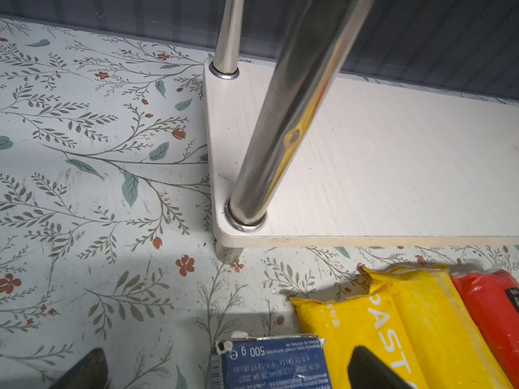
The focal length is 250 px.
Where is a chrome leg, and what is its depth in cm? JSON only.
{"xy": [321, 38], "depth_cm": 7.7}
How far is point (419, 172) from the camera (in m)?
0.23
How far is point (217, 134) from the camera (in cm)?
20.5
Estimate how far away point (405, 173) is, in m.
0.23
